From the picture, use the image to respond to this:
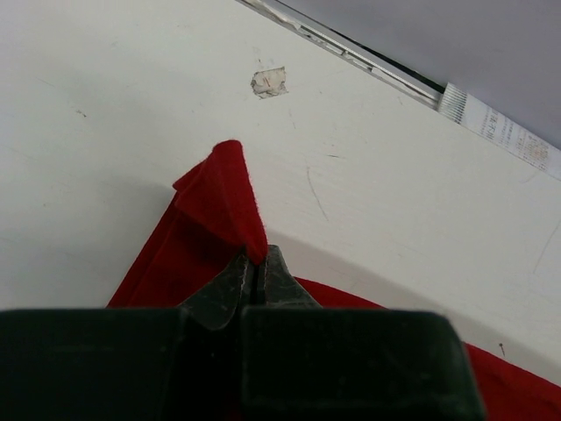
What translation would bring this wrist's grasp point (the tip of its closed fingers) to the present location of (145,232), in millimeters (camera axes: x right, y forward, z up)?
(-70, 51, 6)

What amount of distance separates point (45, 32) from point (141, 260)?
150mm

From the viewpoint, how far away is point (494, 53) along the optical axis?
0.278m

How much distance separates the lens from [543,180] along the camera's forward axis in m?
0.316

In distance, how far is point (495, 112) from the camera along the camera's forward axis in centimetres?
33.1

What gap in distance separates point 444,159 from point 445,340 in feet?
0.941

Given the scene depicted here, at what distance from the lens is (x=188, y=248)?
207 millimetres

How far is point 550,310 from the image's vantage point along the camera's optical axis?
286mm

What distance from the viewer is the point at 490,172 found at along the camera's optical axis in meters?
0.297

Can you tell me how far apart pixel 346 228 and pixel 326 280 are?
0.130 feet

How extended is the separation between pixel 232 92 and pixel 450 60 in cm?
19.9

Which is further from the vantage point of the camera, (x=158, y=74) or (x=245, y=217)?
(x=158, y=74)

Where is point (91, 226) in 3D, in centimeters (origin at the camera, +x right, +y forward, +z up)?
(-10.3, 19.3, -0.7)

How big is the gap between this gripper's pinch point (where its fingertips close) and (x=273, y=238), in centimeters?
7.5

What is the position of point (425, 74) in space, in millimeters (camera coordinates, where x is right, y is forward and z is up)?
(142, 321, 131)

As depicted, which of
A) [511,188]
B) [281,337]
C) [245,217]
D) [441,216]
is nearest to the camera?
[281,337]

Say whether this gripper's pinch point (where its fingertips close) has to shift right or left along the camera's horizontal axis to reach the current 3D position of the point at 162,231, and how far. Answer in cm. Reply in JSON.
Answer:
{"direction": "left", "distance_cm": 6.1}

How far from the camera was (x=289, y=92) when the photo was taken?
0.821 feet

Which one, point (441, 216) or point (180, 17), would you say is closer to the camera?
point (180, 17)

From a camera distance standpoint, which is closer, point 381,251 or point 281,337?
point 281,337

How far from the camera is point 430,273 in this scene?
257 millimetres

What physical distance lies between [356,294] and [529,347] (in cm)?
16.1

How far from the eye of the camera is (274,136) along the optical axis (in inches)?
9.42

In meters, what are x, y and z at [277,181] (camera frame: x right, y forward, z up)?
(0.002, 0.233, 0.022)

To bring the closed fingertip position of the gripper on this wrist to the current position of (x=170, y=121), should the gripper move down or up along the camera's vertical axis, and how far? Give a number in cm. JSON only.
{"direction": "up", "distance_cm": 7.6}

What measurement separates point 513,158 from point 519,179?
2.0 centimetres

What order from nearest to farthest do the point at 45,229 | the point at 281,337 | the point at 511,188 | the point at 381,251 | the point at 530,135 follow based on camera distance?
1. the point at 281,337
2. the point at 45,229
3. the point at 381,251
4. the point at 511,188
5. the point at 530,135
